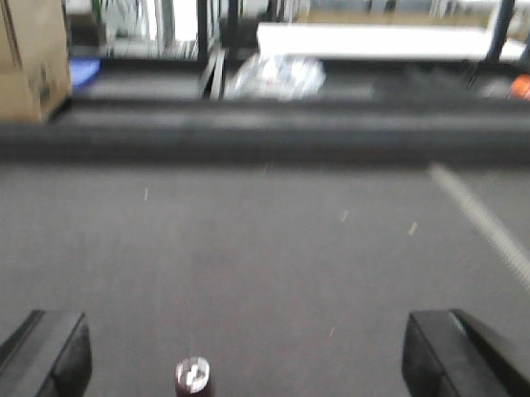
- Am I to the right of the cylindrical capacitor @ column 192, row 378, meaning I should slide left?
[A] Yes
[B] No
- A
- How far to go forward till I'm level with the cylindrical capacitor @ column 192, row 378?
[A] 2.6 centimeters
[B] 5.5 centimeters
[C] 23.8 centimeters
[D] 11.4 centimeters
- C
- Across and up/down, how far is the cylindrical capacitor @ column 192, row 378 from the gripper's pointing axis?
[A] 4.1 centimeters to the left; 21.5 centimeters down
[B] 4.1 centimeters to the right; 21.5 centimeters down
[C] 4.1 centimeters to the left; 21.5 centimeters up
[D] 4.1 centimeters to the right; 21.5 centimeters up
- A
